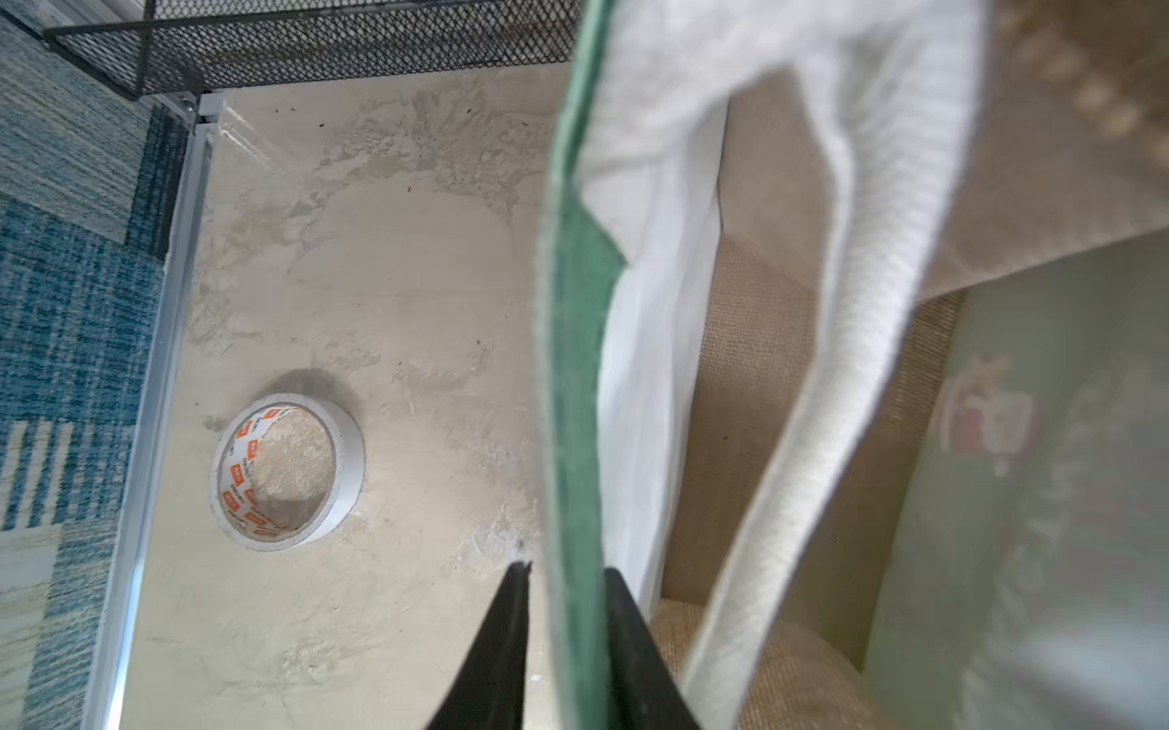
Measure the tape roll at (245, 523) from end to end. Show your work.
Actual span ≈ 9.6 cm
Endpoints: (215, 455), (358, 493)
Span in pixels = √((358 − 215)² + (493 − 455)²) = 148 px
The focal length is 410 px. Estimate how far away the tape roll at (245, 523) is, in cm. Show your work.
Distance = focal length × actual span / span in pixels = 410 × 9.6 / 148 = 26.6 cm
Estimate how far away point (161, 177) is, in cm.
36.1
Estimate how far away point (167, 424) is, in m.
0.30
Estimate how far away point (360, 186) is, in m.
0.32
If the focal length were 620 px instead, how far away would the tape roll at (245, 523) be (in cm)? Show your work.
Distance = focal length × actual span / span in pixels = 620 × 9.6 / 148 = 40.2 cm
